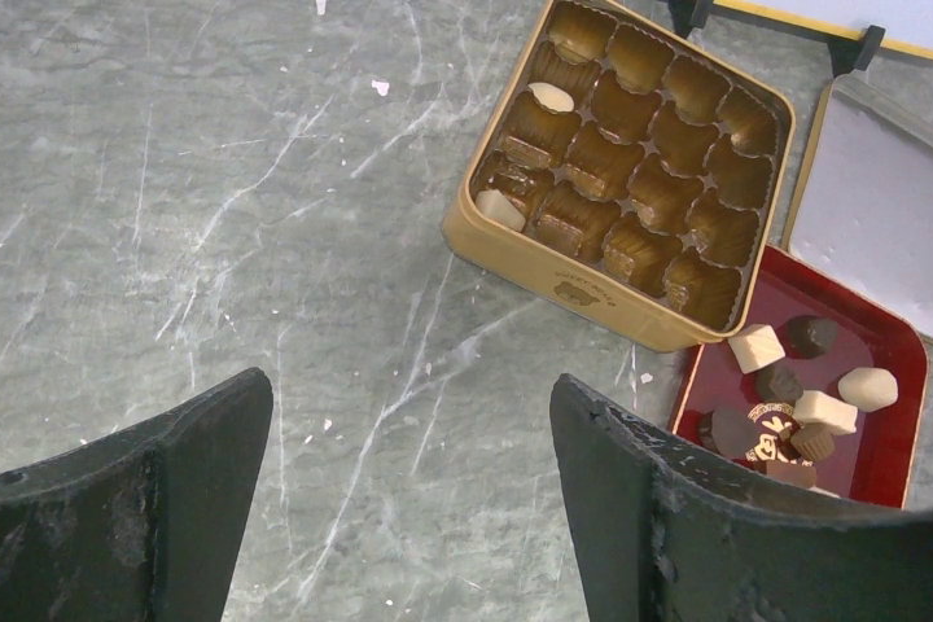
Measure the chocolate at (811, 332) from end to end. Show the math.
True size: about 2.9 cm
Opposite edges: (811, 315), (811, 358)
Apparent size = 358 - 315 = 43 px
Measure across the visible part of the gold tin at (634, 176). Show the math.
True size: about 18.2 cm
Opposite edges: (496, 111), (765, 238)
Apparent size = sqrt((765 - 496)^2 + (238 - 111)^2) = 297 px
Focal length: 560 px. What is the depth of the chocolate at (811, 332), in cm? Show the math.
Distance = focal length * true size / apparent size = 560 * 2.9 / 43 = 37.8 cm
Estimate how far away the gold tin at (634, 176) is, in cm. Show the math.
Distance = focal length * true size / apparent size = 560 * 18.2 / 297 = 34.3 cm
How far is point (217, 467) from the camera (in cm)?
11.1
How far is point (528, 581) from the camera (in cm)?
32.0
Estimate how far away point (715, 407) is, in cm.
36.8
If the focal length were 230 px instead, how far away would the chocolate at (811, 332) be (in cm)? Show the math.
Distance = focal length * true size / apparent size = 230 * 2.9 / 43 = 15.5 cm
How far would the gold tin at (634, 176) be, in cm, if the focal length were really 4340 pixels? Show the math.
Distance = focal length * true size / apparent size = 4340 * 18.2 / 297 = 266.0 cm
